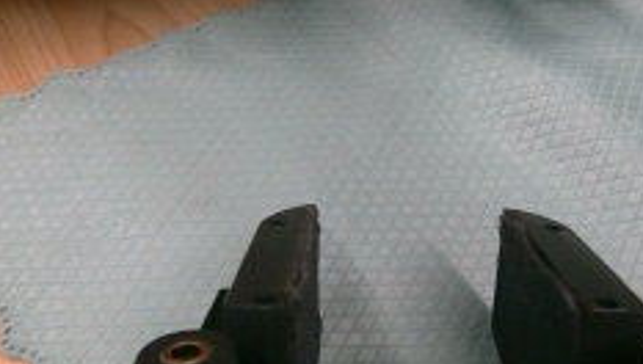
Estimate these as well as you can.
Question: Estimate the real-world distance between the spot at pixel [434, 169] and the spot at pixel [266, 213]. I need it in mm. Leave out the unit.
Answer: 37

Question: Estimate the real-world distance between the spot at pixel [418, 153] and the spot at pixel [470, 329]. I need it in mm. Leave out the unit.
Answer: 42

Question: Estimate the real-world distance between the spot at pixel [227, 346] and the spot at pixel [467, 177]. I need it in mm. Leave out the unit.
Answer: 76

